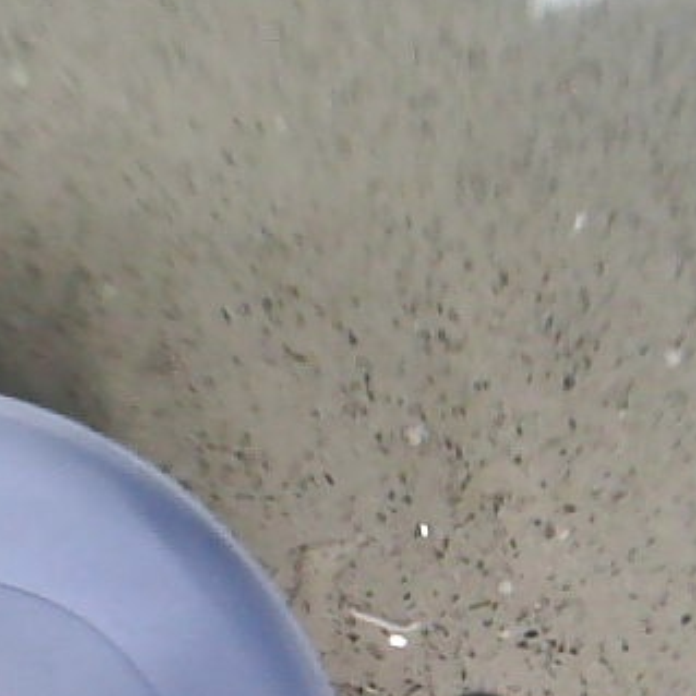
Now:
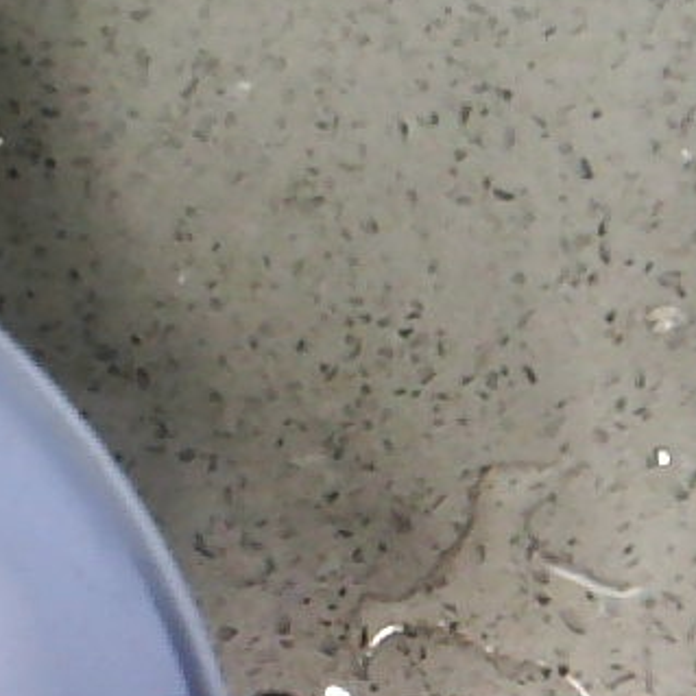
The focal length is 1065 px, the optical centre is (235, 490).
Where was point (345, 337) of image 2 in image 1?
[195, 459]
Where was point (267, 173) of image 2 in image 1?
[127, 345]
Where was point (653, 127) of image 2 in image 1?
[393, 305]
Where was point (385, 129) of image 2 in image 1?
[210, 312]
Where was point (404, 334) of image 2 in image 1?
[237, 455]
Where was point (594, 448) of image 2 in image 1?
[378, 527]
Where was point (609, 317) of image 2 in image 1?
[378, 435]
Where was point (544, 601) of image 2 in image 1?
[355, 640]
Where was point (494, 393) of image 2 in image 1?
[305, 493]
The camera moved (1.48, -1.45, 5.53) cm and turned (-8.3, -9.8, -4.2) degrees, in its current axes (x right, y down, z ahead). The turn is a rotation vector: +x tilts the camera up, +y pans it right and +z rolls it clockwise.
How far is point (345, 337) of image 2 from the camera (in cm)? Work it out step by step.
Same point in image 1: (195, 459)
Lens distortion: small
With the camera's turn undone = (195, 459) rotated by (8.3, 9.8, 4.2) degrees = (387, 306)
Shift in x = 387 − 345 = 42 px
Pixels from centre = 387 − 235 = 152 px
Depth = (focal length × move right − pixels from centre × move ahead) ÷ shift = (1065 × 1.48 − 152 × 5.53) ÷ 42 = (1576.2 − 840.56) ÷ 42 = 735.64 ÷ 42 = 17.5 cm
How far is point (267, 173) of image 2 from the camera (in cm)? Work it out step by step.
Same point in image 1: (127, 345)
Lens distortion: small
With the camera's turn undone = (127, 345) rotated by (8.3, 9.8, 4.2) degrees = (326, 183)
Shift in x = 326 − 267 = 59 px
Pixels from centre = 326 − 235 = 91 px
Depth = (focal length × move right − pixels from centre × move ahead) ÷ shift = (1065 × 1.48 − 91 × 5.53) ÷ 59 = (1576.2 − 503.23) ÷ 59 = 1072.97 ÷ 59 = 18.2 cm
